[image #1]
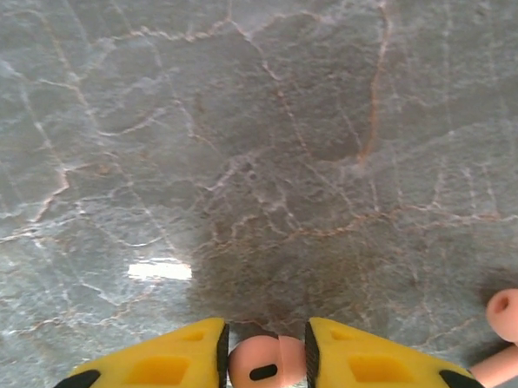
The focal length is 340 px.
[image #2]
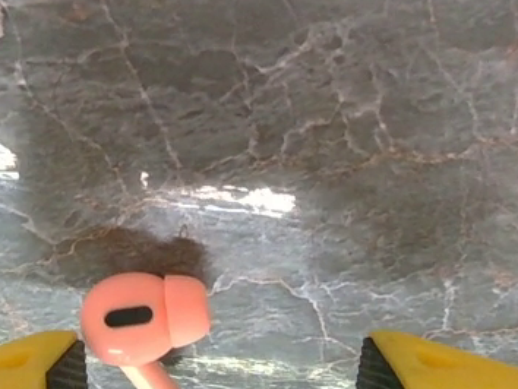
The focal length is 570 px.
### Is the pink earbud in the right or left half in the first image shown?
right

